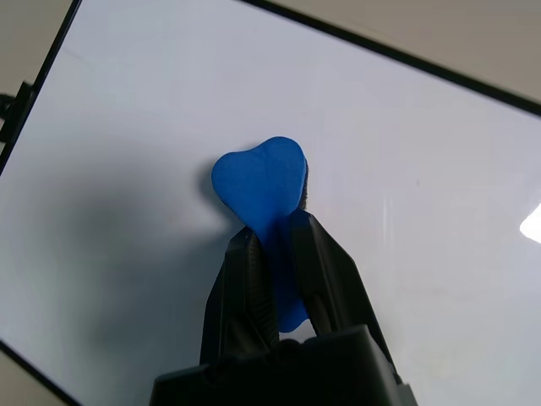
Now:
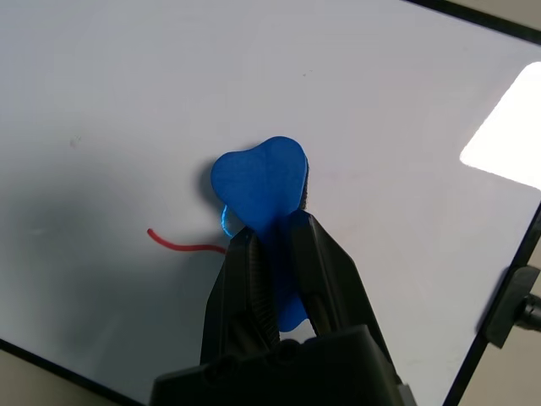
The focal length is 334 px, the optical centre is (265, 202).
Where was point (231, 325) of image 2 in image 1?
on the gripper
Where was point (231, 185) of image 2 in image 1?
moved
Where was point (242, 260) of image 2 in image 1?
on the gripper
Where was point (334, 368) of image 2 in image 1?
on the gripper
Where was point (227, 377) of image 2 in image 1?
on the gripper
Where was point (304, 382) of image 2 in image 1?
on the gripper
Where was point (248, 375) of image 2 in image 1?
on the gripper
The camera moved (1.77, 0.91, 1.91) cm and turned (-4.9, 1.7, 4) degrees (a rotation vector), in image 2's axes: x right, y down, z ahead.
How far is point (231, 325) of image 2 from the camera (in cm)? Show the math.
Same point in image 1: it moves with the camera, so can't triangulate
Depth ≈ 8.3 cm
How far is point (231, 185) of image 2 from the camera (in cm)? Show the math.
Same point in image 1: it moved, so can't triangulate
Depth ≈ 13.0 cm
